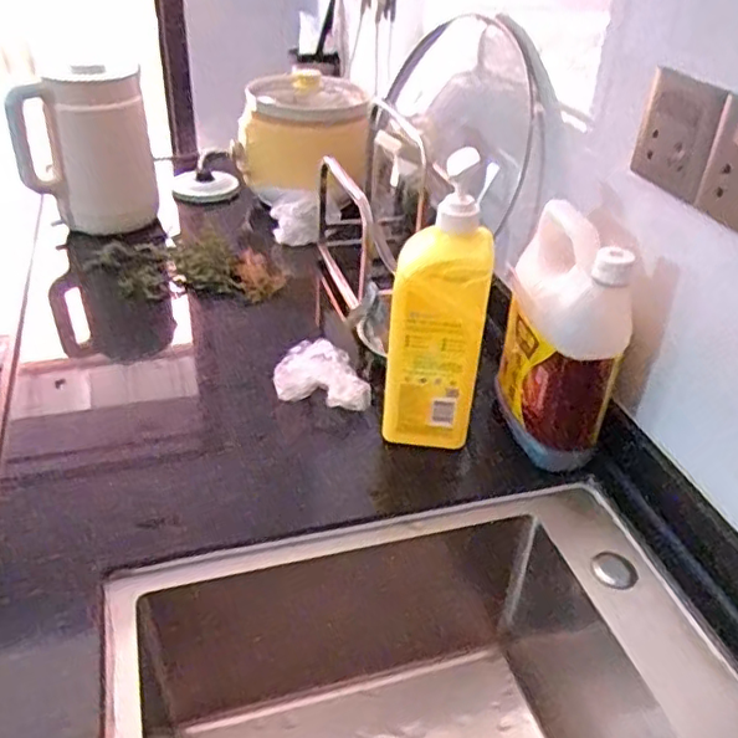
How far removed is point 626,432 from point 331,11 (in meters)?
1.147

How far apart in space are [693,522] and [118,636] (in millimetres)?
484

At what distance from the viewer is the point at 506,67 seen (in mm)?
1024

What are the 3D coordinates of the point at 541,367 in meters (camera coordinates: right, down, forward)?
(0.156, -0.002, 0.649)

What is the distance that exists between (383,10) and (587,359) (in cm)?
82.2

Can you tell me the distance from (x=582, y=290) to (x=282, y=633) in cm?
40.4

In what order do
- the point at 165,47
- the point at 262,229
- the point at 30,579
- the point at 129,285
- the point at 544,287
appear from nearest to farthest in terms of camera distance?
the point at 30,579
the point at 544,287
the point at 129,285
the point at 262,229
the point at 165,47

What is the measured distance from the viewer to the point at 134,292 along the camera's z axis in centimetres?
93.1

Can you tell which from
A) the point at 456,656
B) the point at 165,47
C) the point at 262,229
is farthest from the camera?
the point at 165,47

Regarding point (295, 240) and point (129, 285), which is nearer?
point (129, 285)

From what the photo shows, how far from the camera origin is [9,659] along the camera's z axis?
1.698 ft

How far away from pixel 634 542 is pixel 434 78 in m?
0.693

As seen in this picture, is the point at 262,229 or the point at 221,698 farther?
the point at 262,229

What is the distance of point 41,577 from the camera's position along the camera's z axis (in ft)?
1.884

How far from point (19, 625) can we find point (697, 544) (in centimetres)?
55.6

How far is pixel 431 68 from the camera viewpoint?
100.7 centimetres

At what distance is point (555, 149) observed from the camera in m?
0.784

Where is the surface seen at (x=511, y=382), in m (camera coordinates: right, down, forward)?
(0.143, 0.013, 0.717)

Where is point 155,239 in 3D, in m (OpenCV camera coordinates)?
(-0.329, -0.201, 1.105)

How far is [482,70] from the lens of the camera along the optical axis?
101.1 centimetres

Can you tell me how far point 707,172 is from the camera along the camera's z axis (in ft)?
1.801

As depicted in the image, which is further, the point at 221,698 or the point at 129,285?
the point at 129,285

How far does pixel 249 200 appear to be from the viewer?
1238 mm
